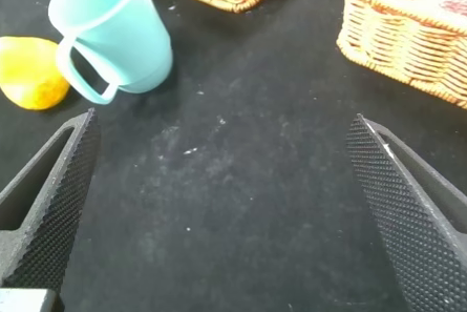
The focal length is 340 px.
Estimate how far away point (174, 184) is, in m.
0.275
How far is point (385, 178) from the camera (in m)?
0.099
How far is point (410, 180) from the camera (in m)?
0.088
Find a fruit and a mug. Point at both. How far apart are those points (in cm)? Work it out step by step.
Fruit: at (23, 68), depth ≈ 31.9 cm
Mug: at (117, 26), depth ≈ 25.6 cm
Offset in the image plane ≈ 10.5 cm
Depth offset = 31.9 - 25.6 = 6.3 cm
Straight-line distance = √(offset in the image plane² + depth offset²) = √(10.5² + 6.3²) = 12.2 cm
